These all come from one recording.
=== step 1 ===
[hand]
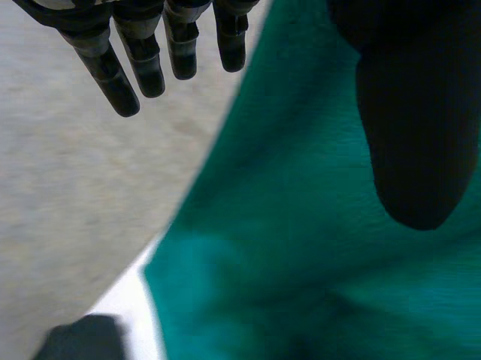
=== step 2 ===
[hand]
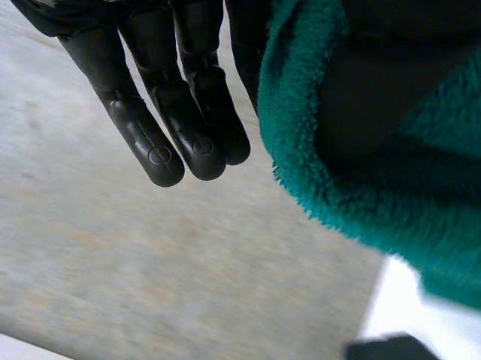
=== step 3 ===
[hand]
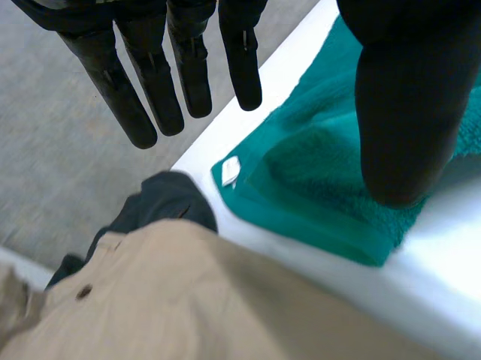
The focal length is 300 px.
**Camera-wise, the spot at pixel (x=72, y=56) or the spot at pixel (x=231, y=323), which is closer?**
The spot at pixel (x=231, y=323)

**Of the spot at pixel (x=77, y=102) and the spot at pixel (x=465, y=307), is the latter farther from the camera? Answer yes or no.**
No

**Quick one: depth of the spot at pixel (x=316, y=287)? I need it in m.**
0.183 metres

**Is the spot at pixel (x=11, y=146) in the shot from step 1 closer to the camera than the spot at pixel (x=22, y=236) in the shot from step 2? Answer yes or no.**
Yes

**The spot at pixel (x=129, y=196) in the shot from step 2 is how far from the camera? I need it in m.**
0.587 metres

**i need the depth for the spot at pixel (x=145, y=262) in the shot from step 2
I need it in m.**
0.584 metres

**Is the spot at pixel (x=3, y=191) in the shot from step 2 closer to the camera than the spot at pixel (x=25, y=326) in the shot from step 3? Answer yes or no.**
No

